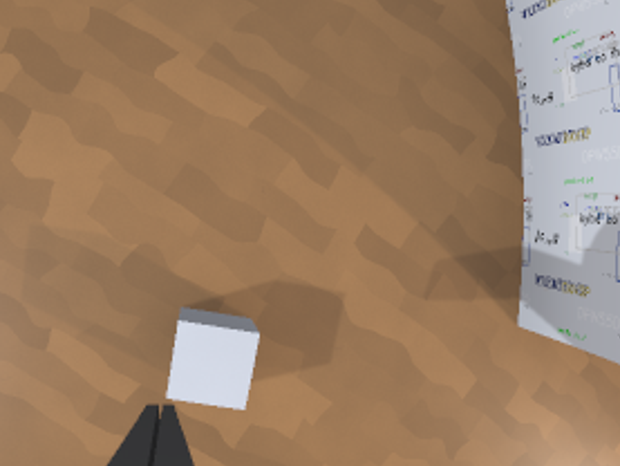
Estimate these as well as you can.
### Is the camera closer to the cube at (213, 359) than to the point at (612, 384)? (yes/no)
yes

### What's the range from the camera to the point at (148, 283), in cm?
15.9 cm, roughly.

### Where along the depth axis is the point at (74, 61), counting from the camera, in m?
0.152 m.

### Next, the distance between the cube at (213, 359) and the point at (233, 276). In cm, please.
roughly 3.5 cm

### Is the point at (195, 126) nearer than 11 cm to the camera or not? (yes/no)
no

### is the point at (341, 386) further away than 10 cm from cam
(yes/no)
yes

